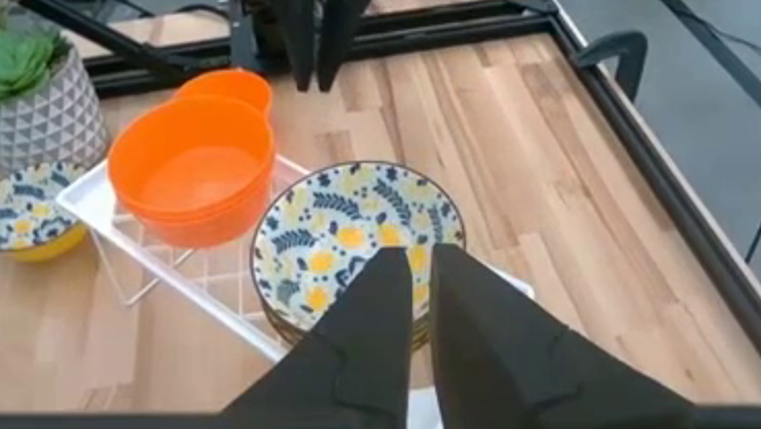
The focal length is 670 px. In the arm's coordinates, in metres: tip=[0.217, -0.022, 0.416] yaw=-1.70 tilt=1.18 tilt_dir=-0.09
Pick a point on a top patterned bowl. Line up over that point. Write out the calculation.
Top patterned bowl: pixel (366, 207)
Going straight down, the gripper lands: below the picture
Offset right in the picture ≈ -0.021 m
Offset up in the picture ≈ 0.227 m
Picture right, in the arm's axes = (cos(yaw), sin(yaw)) = (cos(-1.70), sin(-1.70)) = (-0.129, -0.992)
Picture up, in the arm's axes = (-sin(yaw), cos(yaw)) = (0.992, -0.129)
Move = offset right × picture right + offset up × picture up = -0.021 × (-0.129, -0.992) + 0.227 × (0.992, -0.129) = (0.228, -0.008) m
New position = tip + move = (0.217, -0.022) + (0.228, -0.008) = (0.445, -0.030) m
Distance to move = √(0.228² + (-0.008)²) = 0.228 m
Lined up before moving (within 0.02 m)? 0.228 ≥ 0.02, so no
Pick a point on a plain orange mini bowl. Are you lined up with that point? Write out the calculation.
Plain orange mini bowl: pixel (190, 157)
Going straight down, the gripper lands: below the picture
Offset right in the picture ≈ -0.161 m
Offset up in the picture ≈ 0.319 m
Picture right, in the arm's axes = (cos(yaw), sin(yaw)) = (cos(-1.70), sin(-1.70)) = (-0.129, -0.992)
Picture up, in the arm's axes = (-sin(yaw), cos(yaw)) = (0.992, -0.129)
Move = offset right × picture right + offset up × picture up = -0.161 × (-0.129, -0.992) + 0.319 × (0.992, -0.129) = (0.337, 0.119) m
New position = tip + move = (0.217, -0.022) + (0.337, 0.119) = (0.554, 0.097) m
Distance to move = √(0.337² + 0.119²) = 0.357 m
Lined up (within 0.02 m)? 0.357 ≥ 0.02, so no
